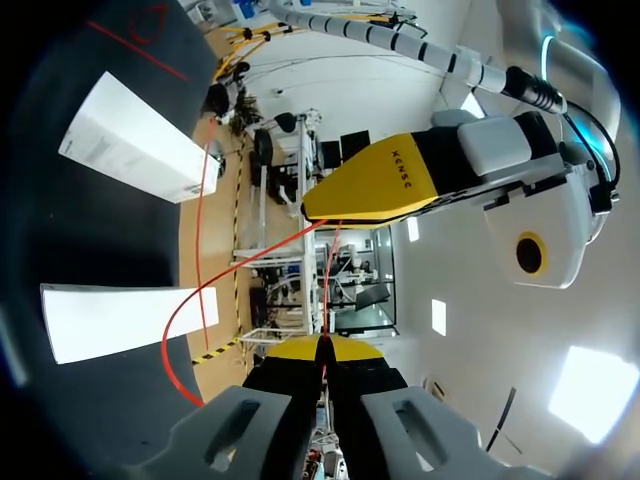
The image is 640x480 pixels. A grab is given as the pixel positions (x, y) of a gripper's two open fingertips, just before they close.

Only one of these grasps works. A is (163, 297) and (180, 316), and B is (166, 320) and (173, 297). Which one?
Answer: A

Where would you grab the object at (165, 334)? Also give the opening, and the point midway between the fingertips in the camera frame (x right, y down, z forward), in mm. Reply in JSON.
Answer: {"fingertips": [[159, 302], [177, 318]], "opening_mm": 36, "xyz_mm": [-186, 78, 190]}

